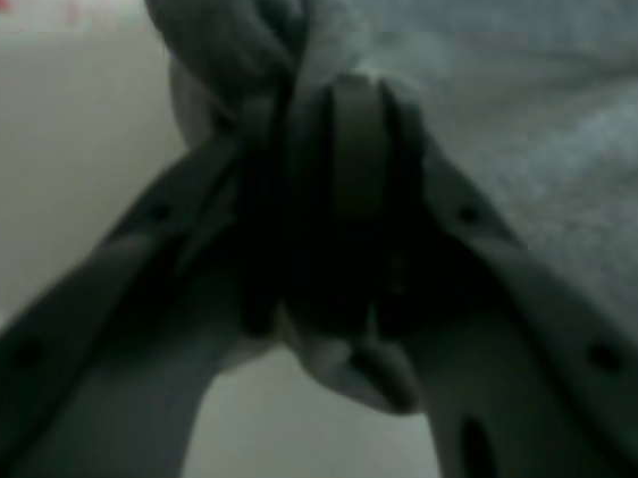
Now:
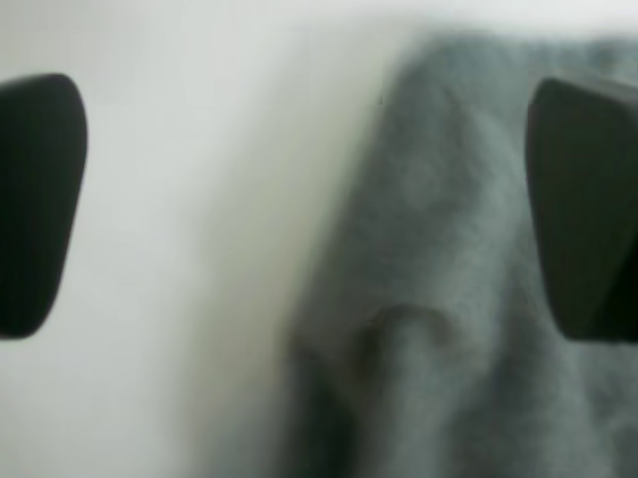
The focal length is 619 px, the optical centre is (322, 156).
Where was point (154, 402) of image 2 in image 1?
hidden
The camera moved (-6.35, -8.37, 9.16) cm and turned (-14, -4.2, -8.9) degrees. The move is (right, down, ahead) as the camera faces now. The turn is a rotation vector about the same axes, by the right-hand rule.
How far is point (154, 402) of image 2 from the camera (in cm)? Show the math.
Same point in image 1: hidden, so can't triangulate
Depth by eye ≈ 19.7 cm
